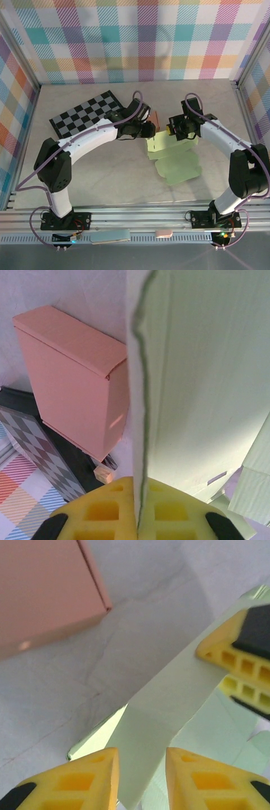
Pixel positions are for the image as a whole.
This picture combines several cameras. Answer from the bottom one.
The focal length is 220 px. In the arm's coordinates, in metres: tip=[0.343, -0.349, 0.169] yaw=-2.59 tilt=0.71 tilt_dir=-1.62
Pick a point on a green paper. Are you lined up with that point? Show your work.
Green paper: at (152, 726)
Where the gripper would land, going straight down: (111, 743)
Offset right in the picture ≈ 0.016 m
Offset up in the picture ≈ 0.011 m
Picture right, in the arm's axes = (cos(yaw), sin(yaw)) = (cos(-2.59), sin(-2.59)) = (-0.852, -0.524)
Picture up, in the arm's axes = (-sin(yaw), cos(yaw)) = (0.524, -0.852)
Move = offset right × picture right + offset up × picture up = 0.016 × (-0.852, -0.524) + 0.011 × (0.524, -0.852) = (-0.008, -0.018) m
Goal = tip + move = (0.343, -0.349) + (-0.008, -0.018) = (0.335, -0.367) m
Length of the move = √((-0.008)² + (-0.018)²) = 0.01970 m
Lined up (within 0.02 m)? 0.01970 < 0.02, so yes
